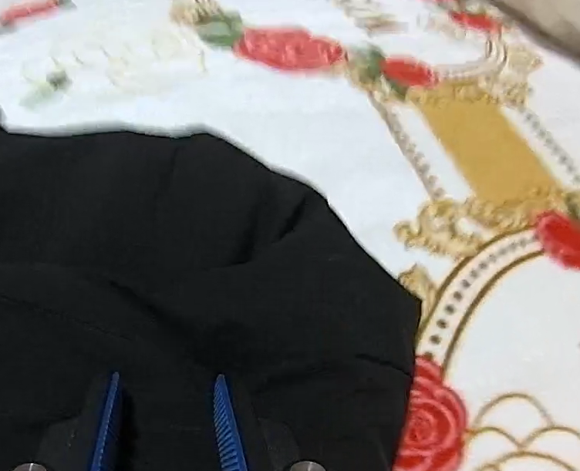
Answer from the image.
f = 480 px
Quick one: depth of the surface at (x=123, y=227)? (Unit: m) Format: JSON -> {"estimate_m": 0.163}
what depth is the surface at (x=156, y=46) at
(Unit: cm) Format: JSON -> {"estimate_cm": 38.0}
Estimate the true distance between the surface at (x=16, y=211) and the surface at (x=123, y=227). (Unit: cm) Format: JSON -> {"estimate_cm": 5.3}
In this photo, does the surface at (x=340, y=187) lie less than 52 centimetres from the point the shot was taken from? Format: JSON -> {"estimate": true}
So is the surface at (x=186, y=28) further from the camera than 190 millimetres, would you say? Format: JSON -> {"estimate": true}
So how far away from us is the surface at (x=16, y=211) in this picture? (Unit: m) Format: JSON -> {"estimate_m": 0.172}
